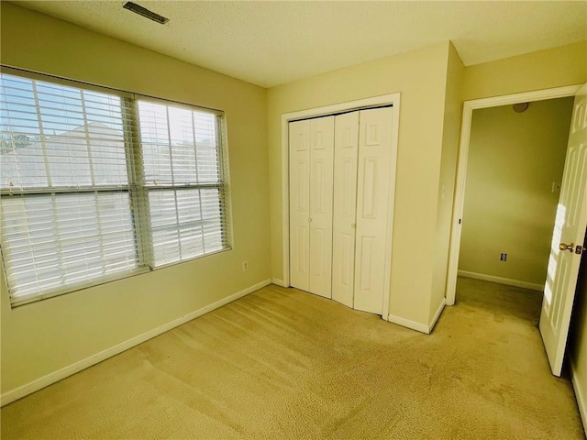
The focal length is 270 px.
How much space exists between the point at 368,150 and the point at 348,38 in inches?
36.0

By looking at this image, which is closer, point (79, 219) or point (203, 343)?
point (79, 219)

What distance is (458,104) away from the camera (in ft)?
7.98

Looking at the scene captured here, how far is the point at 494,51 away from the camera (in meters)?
2.18

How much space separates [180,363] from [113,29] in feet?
7.95

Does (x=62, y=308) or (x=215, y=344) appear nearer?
(x=62, y=308)

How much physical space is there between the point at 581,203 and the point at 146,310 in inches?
129

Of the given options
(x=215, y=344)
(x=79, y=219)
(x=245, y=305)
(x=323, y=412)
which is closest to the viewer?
(x=323, y=412)

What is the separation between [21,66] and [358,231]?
8.93ft

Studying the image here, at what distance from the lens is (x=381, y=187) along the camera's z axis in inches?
97.9

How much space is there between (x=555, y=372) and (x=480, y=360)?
17.1 inches

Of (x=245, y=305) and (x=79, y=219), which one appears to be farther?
(x=245, y=305)

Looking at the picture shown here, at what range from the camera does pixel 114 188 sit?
2051 millimetres

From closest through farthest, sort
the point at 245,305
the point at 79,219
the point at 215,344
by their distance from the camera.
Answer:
the point at 79,219, the point at 215,344, the point at 245,305

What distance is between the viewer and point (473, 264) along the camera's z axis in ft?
11.8

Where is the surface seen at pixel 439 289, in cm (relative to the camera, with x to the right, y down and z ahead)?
(145, 68, 266)

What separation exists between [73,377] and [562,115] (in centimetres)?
506

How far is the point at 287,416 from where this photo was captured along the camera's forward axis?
157 centimetres

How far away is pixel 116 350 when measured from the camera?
2133 mm

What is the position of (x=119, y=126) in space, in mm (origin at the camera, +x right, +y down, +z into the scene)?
(-1324, -716, 2053)

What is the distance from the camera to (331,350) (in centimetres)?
216

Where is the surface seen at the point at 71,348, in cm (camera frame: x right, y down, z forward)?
(-158, 91, 191)

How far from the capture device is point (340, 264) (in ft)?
9.45
